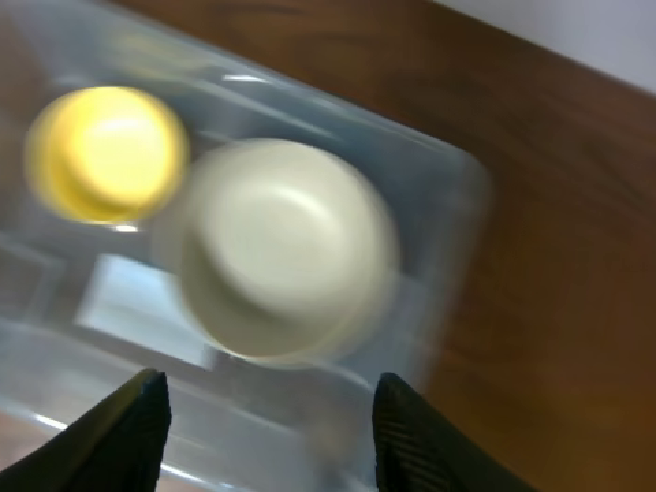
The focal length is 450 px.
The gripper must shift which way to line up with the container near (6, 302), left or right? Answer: Left, as far as I can tell.
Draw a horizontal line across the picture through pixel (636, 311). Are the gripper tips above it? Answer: No.
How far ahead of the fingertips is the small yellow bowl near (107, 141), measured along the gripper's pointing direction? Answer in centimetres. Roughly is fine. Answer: Estimated 34 centimetres.
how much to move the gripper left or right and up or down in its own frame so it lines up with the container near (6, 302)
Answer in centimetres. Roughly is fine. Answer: You'd move 24 centimetres left and 15 centimetres down.
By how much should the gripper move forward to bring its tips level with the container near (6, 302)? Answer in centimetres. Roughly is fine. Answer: Approximately 28 centimetres.
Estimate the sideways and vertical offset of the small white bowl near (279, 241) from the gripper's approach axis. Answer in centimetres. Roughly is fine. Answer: You'd move 1 centimetre right and 9 centimetres down.
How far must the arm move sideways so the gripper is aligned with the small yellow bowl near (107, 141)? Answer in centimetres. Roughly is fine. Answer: 15 centimetres left, more or less.
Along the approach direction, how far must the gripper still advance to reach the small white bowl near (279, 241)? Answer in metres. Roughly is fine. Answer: Looks like 0.28 metres.
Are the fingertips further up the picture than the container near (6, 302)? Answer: No.
